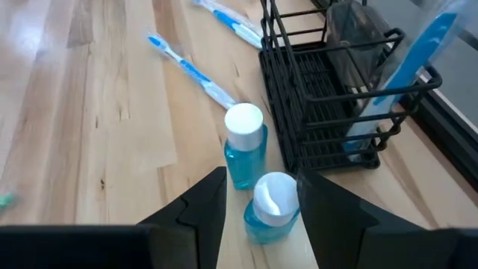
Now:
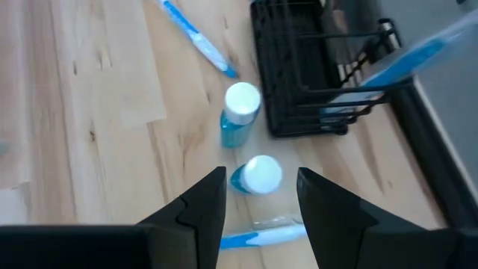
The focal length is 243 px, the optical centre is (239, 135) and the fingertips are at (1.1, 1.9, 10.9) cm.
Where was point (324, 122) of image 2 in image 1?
[348, 151]
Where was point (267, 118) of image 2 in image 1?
[283, 156]
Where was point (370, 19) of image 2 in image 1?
[377, 35]
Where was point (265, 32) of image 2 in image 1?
[272, 71]
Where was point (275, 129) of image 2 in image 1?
[293, 165]
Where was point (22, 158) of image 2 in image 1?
[32, 208]
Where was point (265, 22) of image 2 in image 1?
[271, 63]
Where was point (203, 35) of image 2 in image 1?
[214, 83]
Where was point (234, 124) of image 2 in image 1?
[240, 151]
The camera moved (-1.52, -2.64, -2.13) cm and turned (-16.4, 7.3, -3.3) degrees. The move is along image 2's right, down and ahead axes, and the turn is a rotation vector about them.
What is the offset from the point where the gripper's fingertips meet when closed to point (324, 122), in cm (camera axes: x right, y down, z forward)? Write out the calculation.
In image 1: (348, 151)
Lens distortion: small
With the camera's turn undone = (348, 151) rotated by (16.4, -7.3, 3.3) degrees = (315, 87)
Disparity in y = 87 − 122 = -35 px
Pixels from centre = 87 − 135 = -48 px
Depth = (focal length × move down − pixels from centre × move ahead) ÷ disparity = (243 × (-2.64) − (-48) × (-2.13)) ÷ (-35) = (-641.52 − 102.24) ÷ (-35) = -743.76 ÷ (-35) = 21.3 cm
Right of the camera = (x − centre x) × depth ÷ focal length = (324 − 239) × 21.3 ÷ 243 = 7.5 cm
Down from the camera = (y − centre y) × depth ÷ focal length = (122 − 135) × 21.3 ÷ 243 = -1.1 cm
Offset = (right, down, depth) − fingertips = (7.5, -1.1, 21.3) − (1.1, 1.9, 10.9) = (6.4, -3.0, 10.4) cm
Would closing now pinch that exact spot? no
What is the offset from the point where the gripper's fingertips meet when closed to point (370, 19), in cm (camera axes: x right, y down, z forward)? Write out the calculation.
In image 1: (377, 35)
Lens distortion: small
With the camera's turn undone = (377, 35) rotated by (16.4, -7.3, 3.3) degrees = (366, -40)
Disparity in y = -40 − 19 = -59 px
Pixels from centre = -40 − 135 = -175 px
Depth = (focal length × move down − pixels from centre × move ahead) ÷ disparity = (243 × (-2.64) − (-175) × (-2.13)) ÷ (-59) = (-641.52 − 372.75) ÷ (-59) = -1014.27 ÷ (-59) = 17.2 cm
Right of the camera = (x − centre x) × depth ÷ focal length = (370 − 239) × 17.2 ÷ 243 = 9.3 cm
Down from the camera = (y − centre y) × depth ÷ focal length = (19 − 135) × 17.2 ÷ 243 = -8.2 cm
Offset = (right, down, depth) − fingertips = (9.3, -8.2, 17.2) − (1.1, 1.9, 10.9) = (8.2, -10.1, 6.3) cm
Would closing now pinch that exact spot? no
